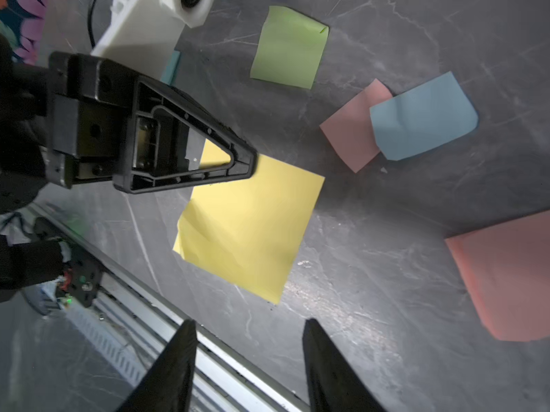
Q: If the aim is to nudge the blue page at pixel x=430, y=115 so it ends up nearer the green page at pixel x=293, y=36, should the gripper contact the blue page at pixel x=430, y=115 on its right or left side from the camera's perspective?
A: Right.
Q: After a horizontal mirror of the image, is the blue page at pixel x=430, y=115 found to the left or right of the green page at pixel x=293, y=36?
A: Left.
